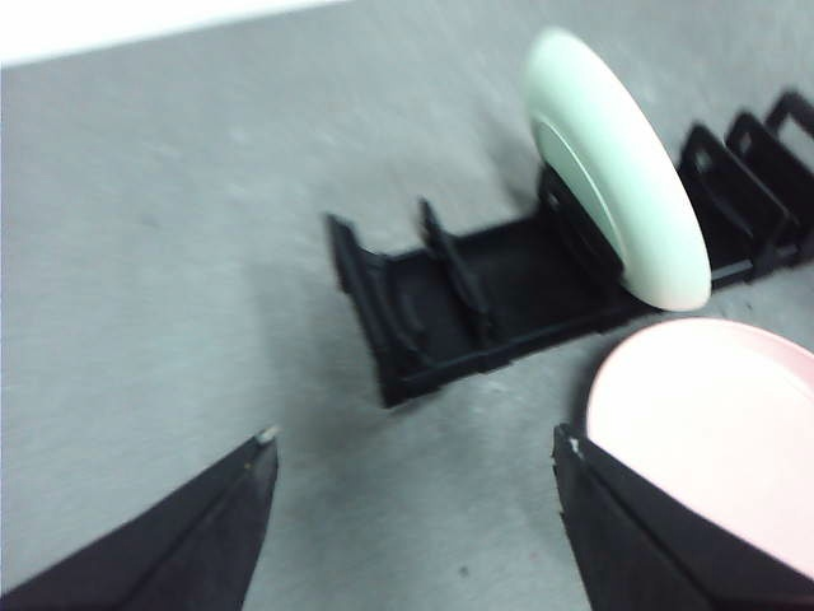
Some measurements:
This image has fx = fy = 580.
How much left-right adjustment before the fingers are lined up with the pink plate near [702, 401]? right 19.6 cm
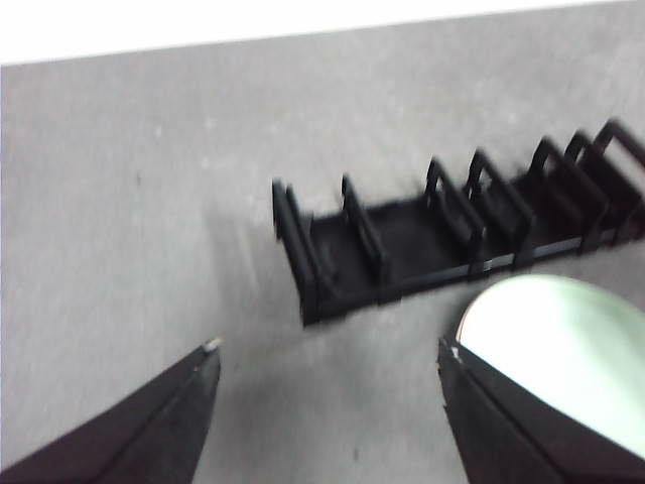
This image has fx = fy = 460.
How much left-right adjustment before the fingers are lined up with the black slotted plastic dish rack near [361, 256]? right 3.1 cm
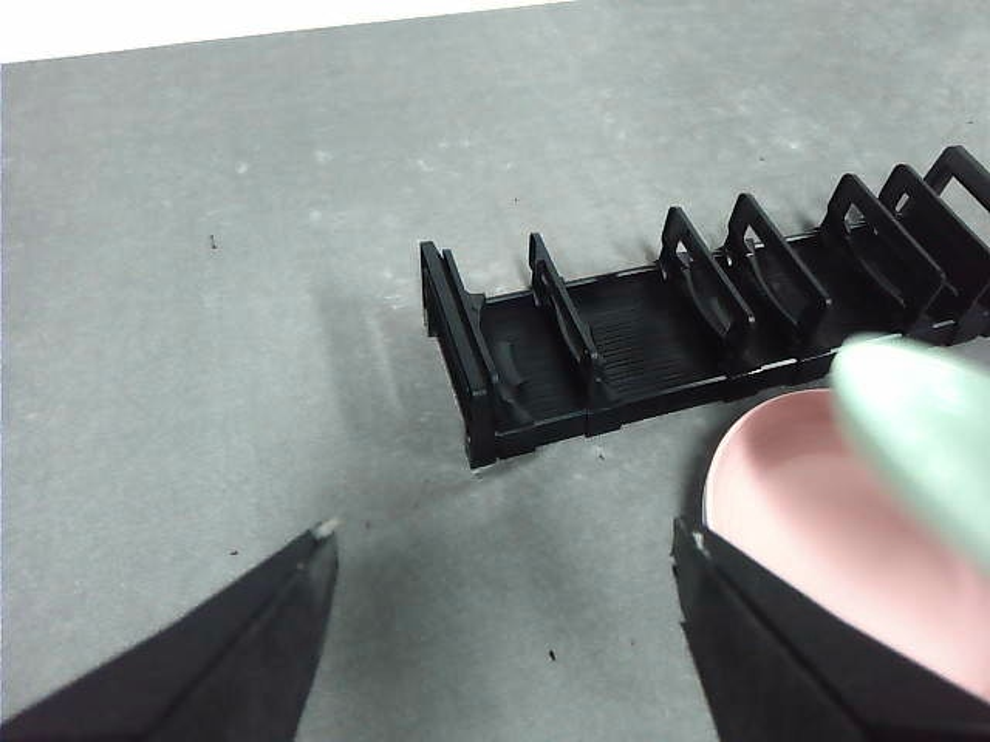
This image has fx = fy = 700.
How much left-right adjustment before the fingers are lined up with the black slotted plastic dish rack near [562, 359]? right 3.6 cm
